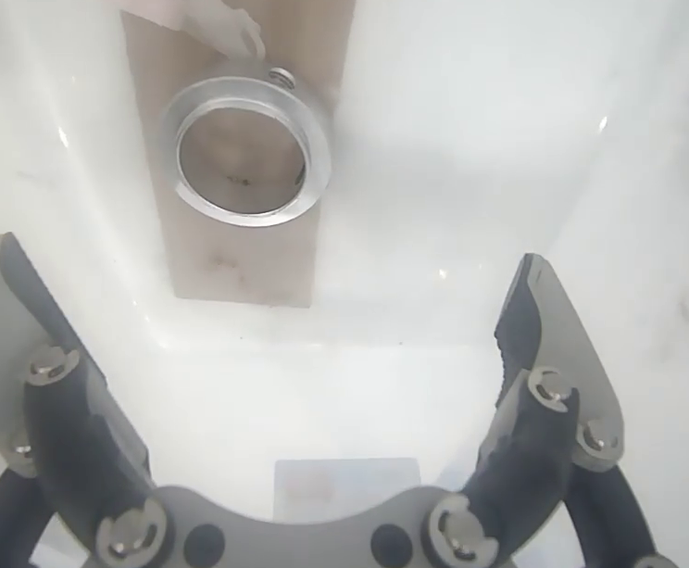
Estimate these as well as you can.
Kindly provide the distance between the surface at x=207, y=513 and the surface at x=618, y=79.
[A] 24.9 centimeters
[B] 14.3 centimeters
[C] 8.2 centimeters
[B] 14.3 centimeters

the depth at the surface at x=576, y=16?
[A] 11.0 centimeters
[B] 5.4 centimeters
[A] 11.0 centimeters

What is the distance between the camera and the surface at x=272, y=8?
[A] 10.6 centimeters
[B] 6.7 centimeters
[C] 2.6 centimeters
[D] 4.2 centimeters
[A] 10.6 centimeters

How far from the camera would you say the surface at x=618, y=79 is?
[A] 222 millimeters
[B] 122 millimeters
[B] 122 millimeters

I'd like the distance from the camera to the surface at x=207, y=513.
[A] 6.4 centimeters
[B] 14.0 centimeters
[A] 6.4 centimeters

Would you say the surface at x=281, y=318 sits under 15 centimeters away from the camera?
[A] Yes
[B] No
[B] No

